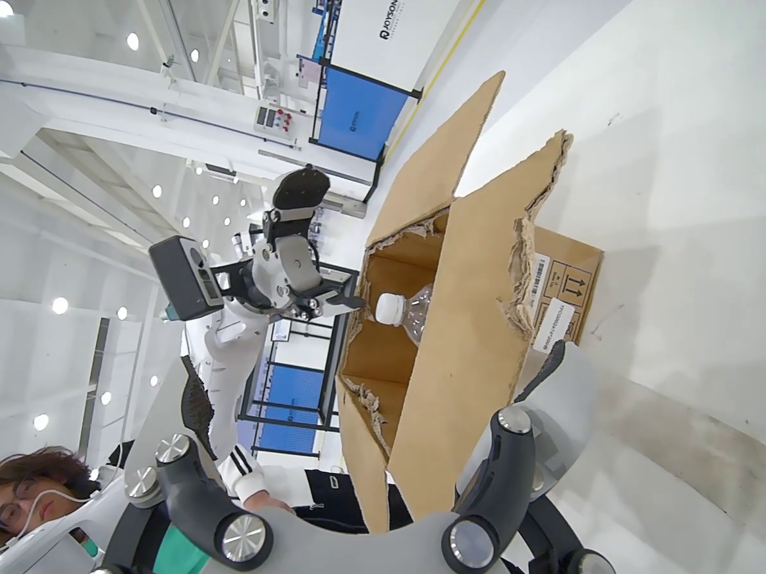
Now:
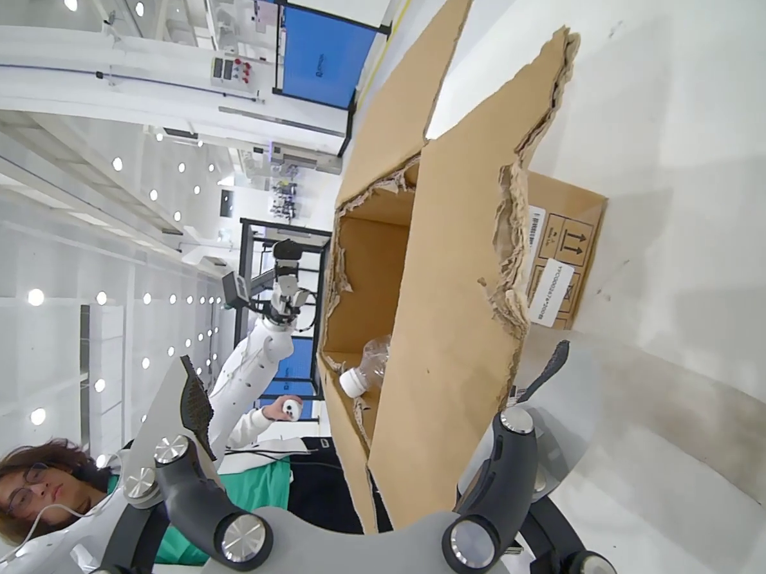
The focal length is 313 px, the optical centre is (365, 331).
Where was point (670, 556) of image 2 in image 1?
[657, 567]
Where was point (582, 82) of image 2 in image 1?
[584, 159]
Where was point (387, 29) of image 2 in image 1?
[418, 94]
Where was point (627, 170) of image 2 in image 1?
[621, 231]
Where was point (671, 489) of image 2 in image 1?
[657, 503]
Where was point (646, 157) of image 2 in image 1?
[636, 221]
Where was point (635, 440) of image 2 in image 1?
[626, 460]
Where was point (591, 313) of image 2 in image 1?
[590, 348]
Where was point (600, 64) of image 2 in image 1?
[602, 144]
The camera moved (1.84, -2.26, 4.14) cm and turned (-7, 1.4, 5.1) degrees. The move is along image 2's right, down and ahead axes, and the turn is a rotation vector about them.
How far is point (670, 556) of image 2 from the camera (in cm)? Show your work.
Match in image 1: (657, 567)
Lens distortion: too large to triangulate
Depth: about 17.7 cm
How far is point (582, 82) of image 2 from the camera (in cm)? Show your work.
Match in image 1: (584, 159)
Lens distortion: too large to triangulate
Depth: about 25.6 cm
